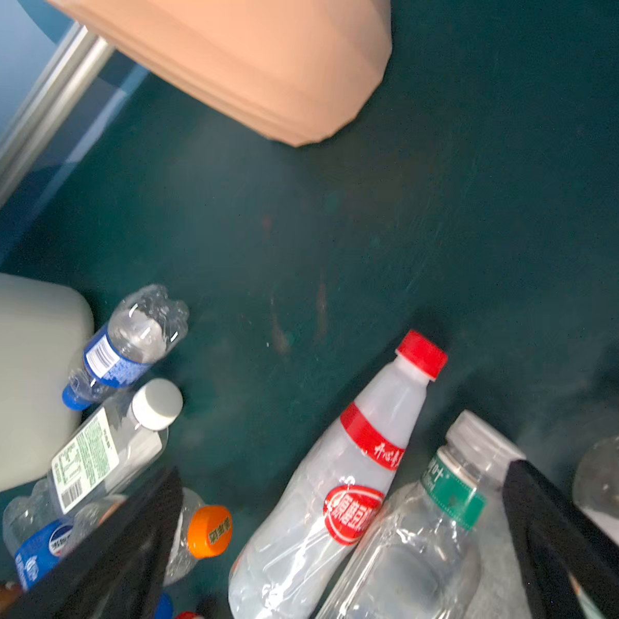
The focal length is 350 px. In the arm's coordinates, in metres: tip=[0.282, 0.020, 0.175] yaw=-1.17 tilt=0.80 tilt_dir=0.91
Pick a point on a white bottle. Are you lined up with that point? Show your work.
White bottle: pixel (295, 551)
Where the gripper would land if lowered vertically: (434, 409)
Offset right in the image: about -0.079 m
Offset up in the image: about -0.077 m
Image right, in the arm's axes = (cos(yaw), sin(yaw)) = (cos(-1.17), sin(-1.17)) = (0.390, -0.921)
Image up, in the arm's axes = (-sin(yaw), cos(yaw)) = (0.921, 0.390)
Move = offset right * image right + offset up * image up = -0.079 * (0.390, -0.921) + (-0.077) * (0.921, 0.390) = (-0.102, 0.043) m
Goal = tip + move = (0.282, 0.020) + (-0.102, 0.043) = (0.180, 0.063) m
Distance to move = sqrt((-0.102)^2 + 0.043^2) = 0.111 m
Lined up (within 0.02 m)? 0.111 >= 0.02, so no
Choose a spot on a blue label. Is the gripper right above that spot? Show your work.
Blue label: pixel (109, 366)
Where the gripper would land if lowered vertically: (434, 409)
Offset right in the image: about -0.276 m
Offset up in the image: about 0.027 m
Image right, in the arm's axes = (cos(yaw), sin(yaw)) = (cos(-1.17), sin(-1.17)) = (0.390, -0.921)
Image up, in the arm's axes = (-sin(yaw), cos(yaw)) = (0.921, 0.390)
Move = offset right * image right + offset up * image up = -0.276 * (0.390, -0.921) + 0.027 * (0.921, 0.390) = (-0.083, 0.265) m
Goal = tip + move = (0.282, 0.020) + (-0.083, 0.265) = (0.199, 0.285) m
Distance to move = sqrt((-0.083)^2 + 0.265^2) = 0.278 m
Lined up (within 0.02 m)? 0.278 >= 0.02, so no
